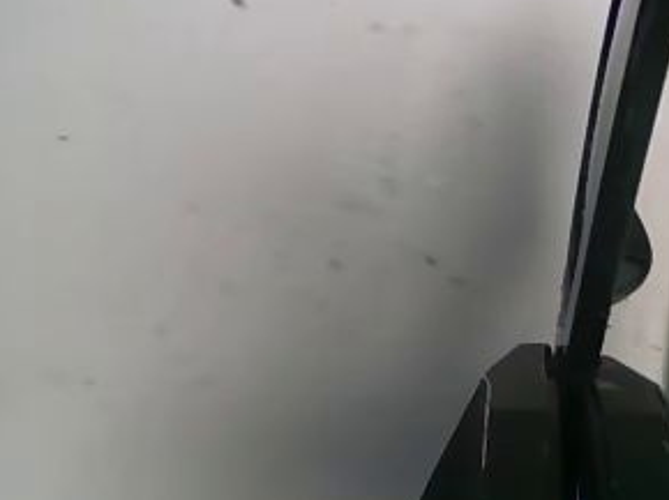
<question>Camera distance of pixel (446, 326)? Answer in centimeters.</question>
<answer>18.3 cm</answer>
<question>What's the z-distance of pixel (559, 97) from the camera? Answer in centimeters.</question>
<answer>17.8 cm</answer>
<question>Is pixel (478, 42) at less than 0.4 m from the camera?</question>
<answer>Yep</answer>
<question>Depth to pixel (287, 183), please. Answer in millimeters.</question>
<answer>173 mm</answer>
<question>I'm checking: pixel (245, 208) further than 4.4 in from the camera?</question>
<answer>Yep</answer>
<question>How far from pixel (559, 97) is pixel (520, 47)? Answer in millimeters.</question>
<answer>13 mm</answer>
